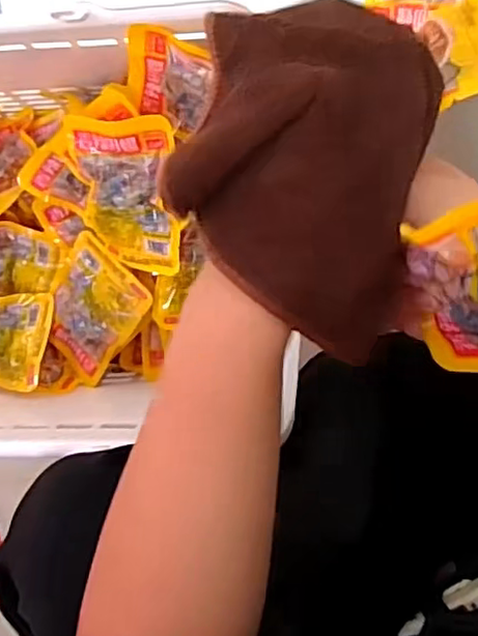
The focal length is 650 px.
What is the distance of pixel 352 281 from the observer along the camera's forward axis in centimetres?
24.0

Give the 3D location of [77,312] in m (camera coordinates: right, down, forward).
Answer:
(-0.135, -0.006, 0.542)

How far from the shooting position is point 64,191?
1.706 ft

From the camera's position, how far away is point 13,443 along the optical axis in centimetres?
48.0

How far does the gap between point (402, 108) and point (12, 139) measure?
441 millimetres

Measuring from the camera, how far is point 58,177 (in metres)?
0.52

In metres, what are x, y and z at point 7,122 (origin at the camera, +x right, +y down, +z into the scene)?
(-0.209, -0.177, 0.574)

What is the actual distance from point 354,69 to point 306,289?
3.10 inches

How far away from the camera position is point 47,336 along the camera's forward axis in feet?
1.81

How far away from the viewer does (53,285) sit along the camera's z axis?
566mm

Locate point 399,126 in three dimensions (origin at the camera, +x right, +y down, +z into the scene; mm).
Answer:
(55, -66, 218)

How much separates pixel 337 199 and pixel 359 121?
2.7 centimetres

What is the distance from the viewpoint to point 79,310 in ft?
1.77

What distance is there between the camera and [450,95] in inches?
8.85

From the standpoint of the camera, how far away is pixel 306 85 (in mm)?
218
